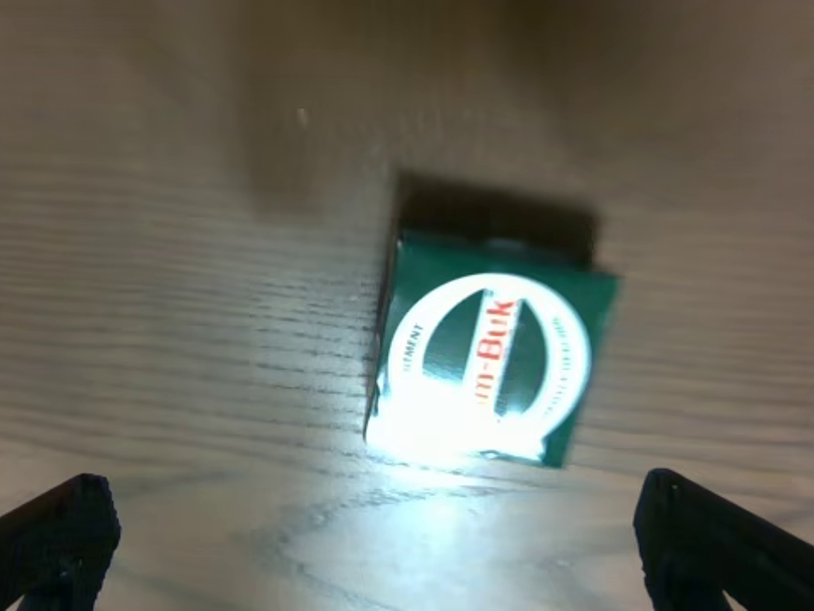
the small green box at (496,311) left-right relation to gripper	right
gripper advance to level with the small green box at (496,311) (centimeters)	6
